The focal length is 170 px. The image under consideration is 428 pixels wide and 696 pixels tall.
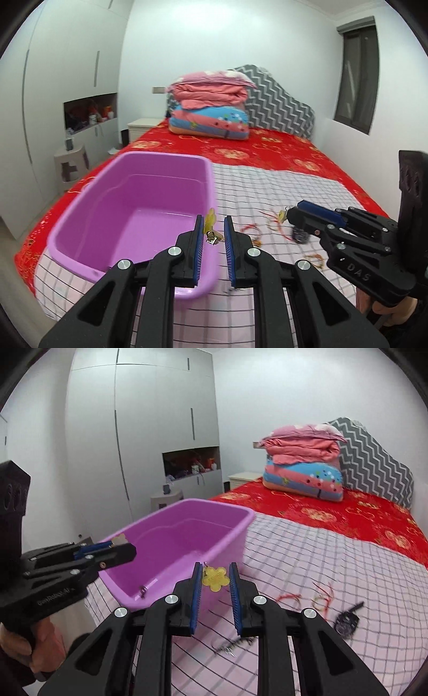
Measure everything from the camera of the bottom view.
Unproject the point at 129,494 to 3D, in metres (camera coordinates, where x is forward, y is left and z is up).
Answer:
(1.544, 0.909, 0.381)

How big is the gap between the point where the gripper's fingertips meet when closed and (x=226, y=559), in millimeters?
216

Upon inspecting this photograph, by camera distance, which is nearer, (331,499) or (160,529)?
(160,529)

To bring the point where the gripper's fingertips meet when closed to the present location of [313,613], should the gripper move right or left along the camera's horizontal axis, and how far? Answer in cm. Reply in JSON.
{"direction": "right", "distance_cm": 4.8}

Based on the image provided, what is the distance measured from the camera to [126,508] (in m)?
1.559

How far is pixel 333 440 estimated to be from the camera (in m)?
0.808

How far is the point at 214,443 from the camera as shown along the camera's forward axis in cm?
223.2

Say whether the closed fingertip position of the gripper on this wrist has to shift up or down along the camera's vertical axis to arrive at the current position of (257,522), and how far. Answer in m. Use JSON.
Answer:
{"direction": "up", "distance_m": 0.073}

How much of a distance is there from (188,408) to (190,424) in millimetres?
244

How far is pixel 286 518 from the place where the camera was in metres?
0.781

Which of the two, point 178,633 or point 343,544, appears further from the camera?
point 343,544

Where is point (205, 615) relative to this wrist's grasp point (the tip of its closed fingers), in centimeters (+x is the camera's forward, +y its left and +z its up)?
(22.4, 2.3, -16.6)

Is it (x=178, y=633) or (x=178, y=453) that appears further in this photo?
(x=178, y=453)

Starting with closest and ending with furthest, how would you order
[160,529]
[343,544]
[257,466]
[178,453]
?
1. [160,529]
2. [343,544]
3. [257,466]
4. [178,453]

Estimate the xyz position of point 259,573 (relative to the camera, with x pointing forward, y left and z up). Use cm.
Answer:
(46.7, -13.0, -12.7)

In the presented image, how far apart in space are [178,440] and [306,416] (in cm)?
158.4

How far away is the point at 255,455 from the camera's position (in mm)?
2060

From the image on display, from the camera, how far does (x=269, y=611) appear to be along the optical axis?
69mm

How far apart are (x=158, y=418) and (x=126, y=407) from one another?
40.7 cm

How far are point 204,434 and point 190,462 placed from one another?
51.9 centimetres

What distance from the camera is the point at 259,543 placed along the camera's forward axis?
23.73 inches

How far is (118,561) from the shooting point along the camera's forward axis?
0.126 m

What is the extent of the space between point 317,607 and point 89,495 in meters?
1.804

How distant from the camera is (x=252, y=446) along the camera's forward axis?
201.9cm

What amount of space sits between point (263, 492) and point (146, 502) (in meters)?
1.259

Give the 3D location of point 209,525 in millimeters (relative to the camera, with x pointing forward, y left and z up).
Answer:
(514, 18, 16)

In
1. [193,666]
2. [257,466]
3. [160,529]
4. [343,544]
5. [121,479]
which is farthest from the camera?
[257,466]
